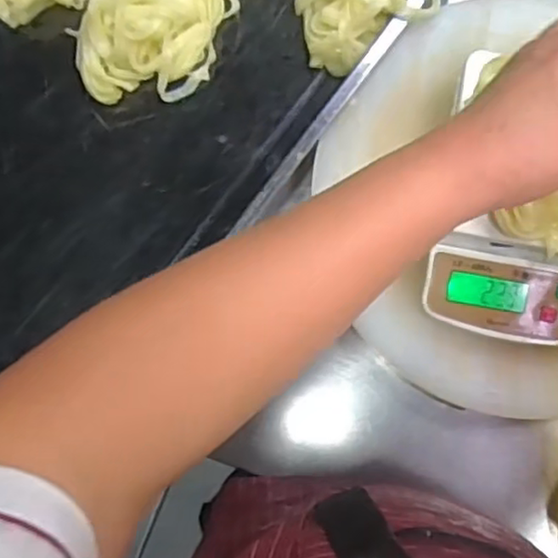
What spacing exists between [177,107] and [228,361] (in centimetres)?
38.7

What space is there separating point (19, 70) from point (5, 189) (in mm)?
102

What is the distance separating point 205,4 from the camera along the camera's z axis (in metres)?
0.603

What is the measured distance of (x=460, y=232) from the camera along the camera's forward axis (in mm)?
500

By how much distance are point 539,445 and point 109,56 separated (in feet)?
1.579

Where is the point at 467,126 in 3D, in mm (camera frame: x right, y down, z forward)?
(90, -70, 304)

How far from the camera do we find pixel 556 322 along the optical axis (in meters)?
0.486

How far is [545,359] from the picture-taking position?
19.90 inches

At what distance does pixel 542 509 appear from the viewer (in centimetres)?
51.9

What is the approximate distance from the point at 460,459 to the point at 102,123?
16.70 inches

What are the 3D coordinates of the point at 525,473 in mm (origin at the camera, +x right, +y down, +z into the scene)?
(214, 169, 526)

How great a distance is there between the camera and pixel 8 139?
616mm

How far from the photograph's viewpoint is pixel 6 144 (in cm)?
61.5

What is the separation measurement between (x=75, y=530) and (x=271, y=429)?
1.086 feet

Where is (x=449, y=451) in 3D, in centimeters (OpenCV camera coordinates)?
(15.4, 15.5, 55.6)

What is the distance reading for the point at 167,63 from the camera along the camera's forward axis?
1.981 ft

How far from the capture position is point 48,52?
0.631m
